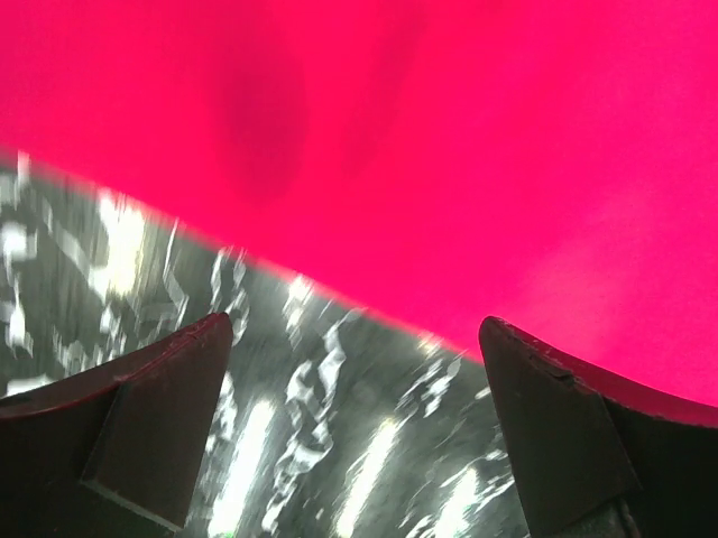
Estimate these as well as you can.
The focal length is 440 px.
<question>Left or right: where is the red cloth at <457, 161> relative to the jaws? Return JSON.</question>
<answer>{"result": "right"}</answer>
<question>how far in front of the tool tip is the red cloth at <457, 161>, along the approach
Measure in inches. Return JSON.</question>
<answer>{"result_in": 3}</answer>
